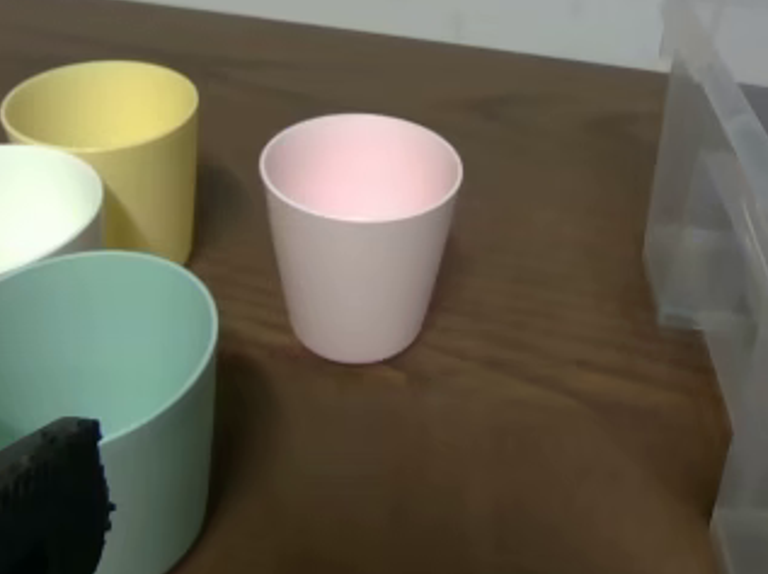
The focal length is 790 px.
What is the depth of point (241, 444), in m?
0.292
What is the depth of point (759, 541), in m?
0.241
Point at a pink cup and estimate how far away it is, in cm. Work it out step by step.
Pixel: (359, 170)
Endpoints: (351, 114), (394, 352)
Size in pixels = √((394 − 351)² + (352 − 114)²) = 242 px
True size ≈ 10.2 cm
Depth = focal length × true size / size in pixels = 790 × 10.2 / 242 = 33.3 cm
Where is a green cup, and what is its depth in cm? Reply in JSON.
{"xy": [81, 340], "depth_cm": 25.4}
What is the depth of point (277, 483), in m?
0.279
